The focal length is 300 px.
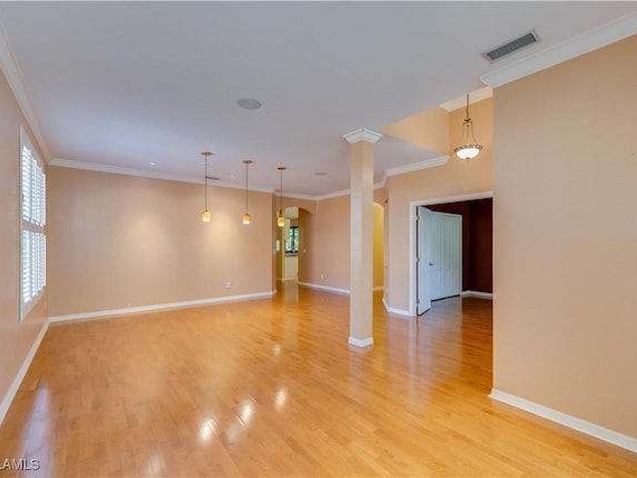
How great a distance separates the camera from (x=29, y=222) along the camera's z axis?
370cm

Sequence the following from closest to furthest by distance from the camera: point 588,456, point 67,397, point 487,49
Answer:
point 588,456
point 487,49
point 67,397

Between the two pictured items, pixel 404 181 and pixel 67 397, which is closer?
pixel 67 397

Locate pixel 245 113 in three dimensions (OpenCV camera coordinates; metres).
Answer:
(-0.86, -1.48, 3.55)

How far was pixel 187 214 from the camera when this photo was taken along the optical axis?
693 cm

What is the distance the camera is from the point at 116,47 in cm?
237

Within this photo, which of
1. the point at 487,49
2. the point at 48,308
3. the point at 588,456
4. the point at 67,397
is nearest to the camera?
the point at 588,456

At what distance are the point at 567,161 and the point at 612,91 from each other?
1.78 ft

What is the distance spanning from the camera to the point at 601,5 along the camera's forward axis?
1.98 m

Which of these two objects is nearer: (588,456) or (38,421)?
(588,456)

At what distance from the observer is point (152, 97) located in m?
3.17

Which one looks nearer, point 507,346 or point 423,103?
point 507,346

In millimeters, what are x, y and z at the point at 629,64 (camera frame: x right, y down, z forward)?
(2242, -1258, 2147)

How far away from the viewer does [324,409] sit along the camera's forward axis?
2.66 meters

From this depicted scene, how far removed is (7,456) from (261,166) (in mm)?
4956

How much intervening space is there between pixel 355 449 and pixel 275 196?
7243 millimetres

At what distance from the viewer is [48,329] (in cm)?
507

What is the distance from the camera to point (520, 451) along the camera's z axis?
2.09 metres

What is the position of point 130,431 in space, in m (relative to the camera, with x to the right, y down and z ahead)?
(-1.46, 1.50, 2.34)

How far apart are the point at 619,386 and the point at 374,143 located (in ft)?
11.9

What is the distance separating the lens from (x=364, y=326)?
13.9 feet

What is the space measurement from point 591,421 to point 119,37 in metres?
4.60

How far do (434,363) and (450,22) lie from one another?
3473 millimetres
